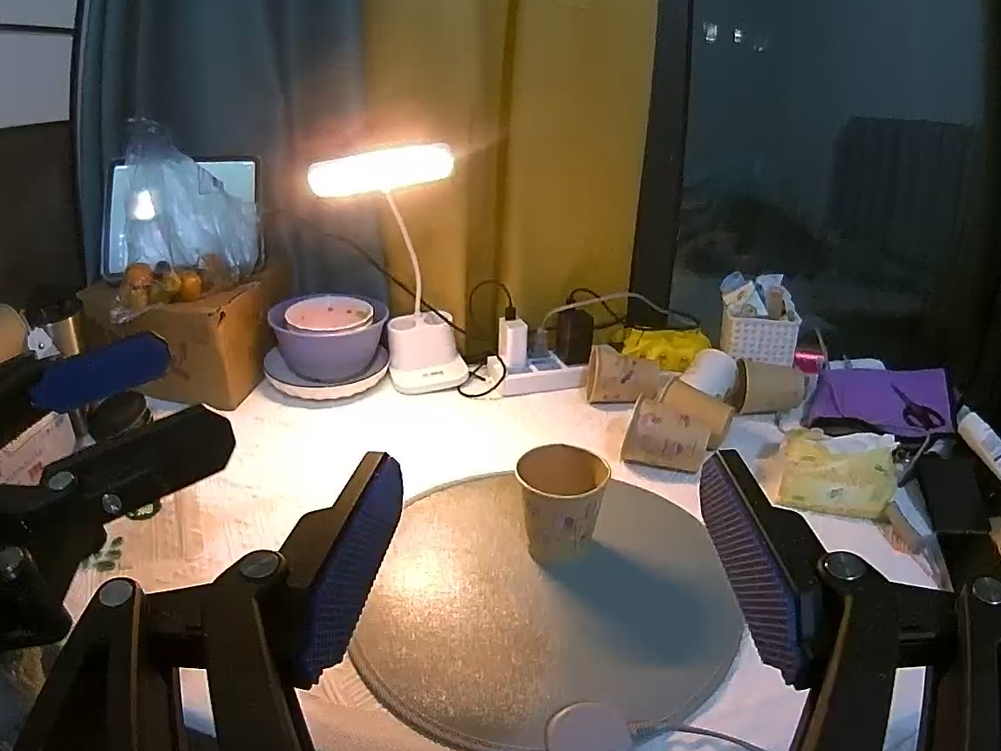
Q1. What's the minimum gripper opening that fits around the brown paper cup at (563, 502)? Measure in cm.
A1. Roughly 6.1 centimetres.

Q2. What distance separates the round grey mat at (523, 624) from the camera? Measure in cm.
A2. Roughly 34.0 centimetres.

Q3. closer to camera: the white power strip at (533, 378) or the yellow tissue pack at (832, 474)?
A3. The yellow tissue pack.

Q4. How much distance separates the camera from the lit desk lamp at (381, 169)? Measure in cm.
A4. Roughly 51.5 centimetres.

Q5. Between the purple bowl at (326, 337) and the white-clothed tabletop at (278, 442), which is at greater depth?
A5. The purple bowl.

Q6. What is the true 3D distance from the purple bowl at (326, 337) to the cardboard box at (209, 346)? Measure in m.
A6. Roughly 0.147 metres.

